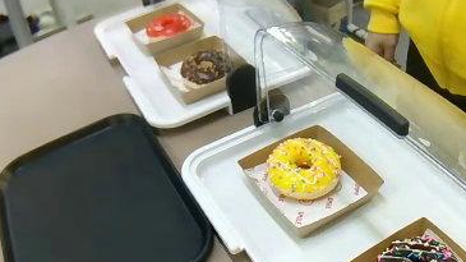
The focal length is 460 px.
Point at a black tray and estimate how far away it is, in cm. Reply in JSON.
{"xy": [101, 220], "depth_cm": 57.0}
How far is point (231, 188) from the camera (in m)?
0.595
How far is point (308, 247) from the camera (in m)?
0.525
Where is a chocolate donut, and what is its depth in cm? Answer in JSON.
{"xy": [210, 65], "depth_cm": 77.0}
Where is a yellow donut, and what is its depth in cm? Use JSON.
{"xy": [303, 165], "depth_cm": 58.3}
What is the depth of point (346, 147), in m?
0.597
